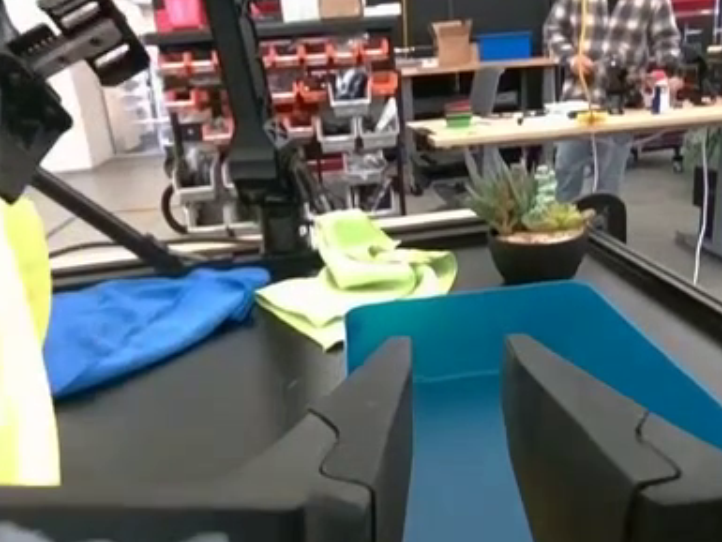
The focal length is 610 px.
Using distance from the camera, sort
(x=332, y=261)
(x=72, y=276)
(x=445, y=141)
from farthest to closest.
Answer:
(x=445, y=141)
(x=72, y=276)
(x=332, y=261)

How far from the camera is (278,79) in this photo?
2.13 meters

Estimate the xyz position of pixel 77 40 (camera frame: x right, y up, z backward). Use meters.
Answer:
(-0.154, 0.126, -0.338)

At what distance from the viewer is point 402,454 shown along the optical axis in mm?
82

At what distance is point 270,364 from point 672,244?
2.78m

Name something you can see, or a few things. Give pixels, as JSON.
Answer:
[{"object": "person", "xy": [601, 17]}]

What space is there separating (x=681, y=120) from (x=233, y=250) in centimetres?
189.2

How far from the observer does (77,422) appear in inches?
18.10

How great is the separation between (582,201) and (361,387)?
0.73m

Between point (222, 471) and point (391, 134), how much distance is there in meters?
1.88

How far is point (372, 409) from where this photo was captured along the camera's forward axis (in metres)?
0.08

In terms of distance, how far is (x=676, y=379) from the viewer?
12.78 inches

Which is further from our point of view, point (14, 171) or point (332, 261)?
point (332, 261)

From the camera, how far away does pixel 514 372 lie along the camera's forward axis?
0.09 meters

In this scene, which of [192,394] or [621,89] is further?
[621,89]

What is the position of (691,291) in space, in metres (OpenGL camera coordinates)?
(0.298, -0.019, -0.531)

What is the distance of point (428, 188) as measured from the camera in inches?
123.31

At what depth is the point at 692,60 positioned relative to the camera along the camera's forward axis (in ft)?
7.64
